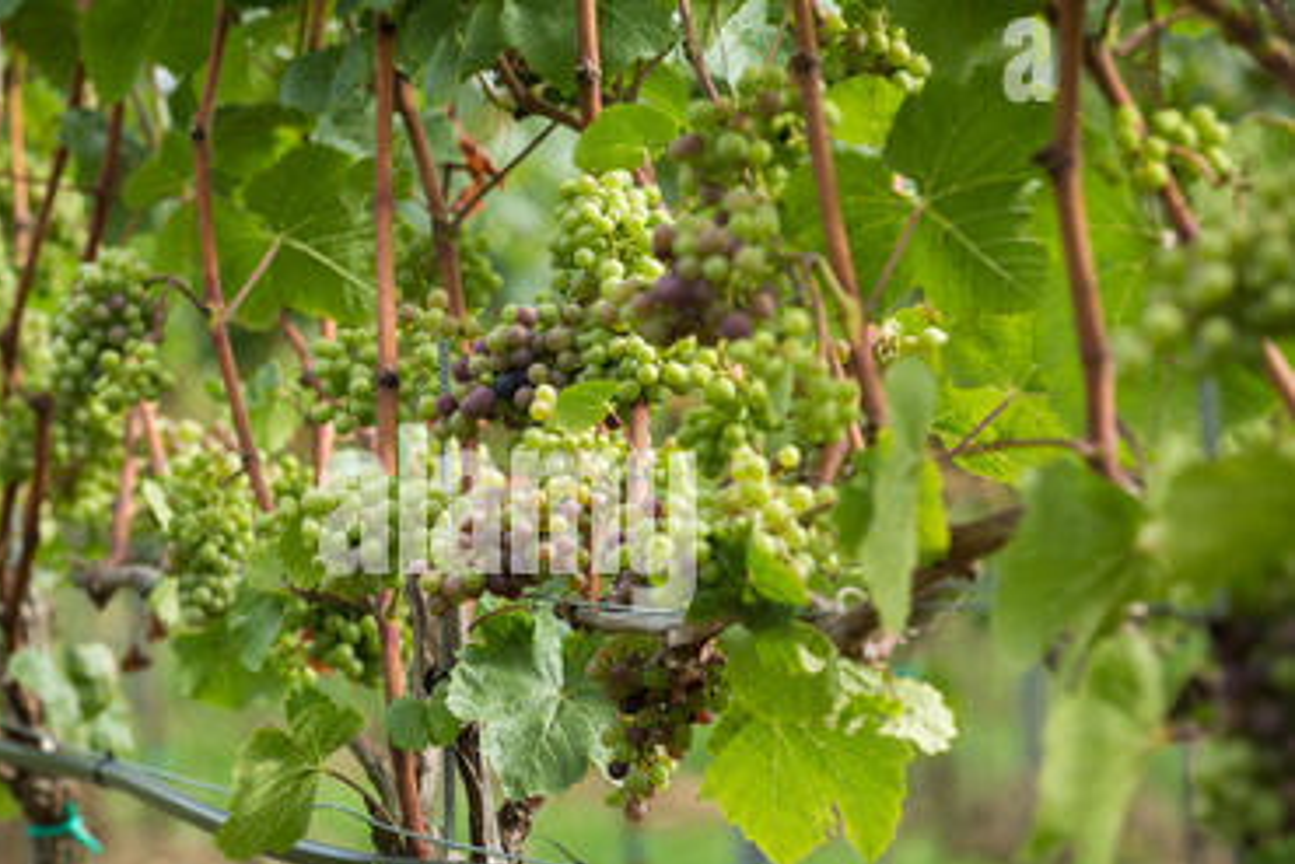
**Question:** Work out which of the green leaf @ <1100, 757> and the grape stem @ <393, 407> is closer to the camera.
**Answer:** The green leaf is the nearer one.

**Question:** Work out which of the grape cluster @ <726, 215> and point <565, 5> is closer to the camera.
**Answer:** The grape cluster @ <726, 215> is the nearer one.

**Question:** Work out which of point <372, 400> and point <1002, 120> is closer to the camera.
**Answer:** Point <1002, 120> is the nearer one.

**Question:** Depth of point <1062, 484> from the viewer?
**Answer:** The depth is 96.7 centimetres.

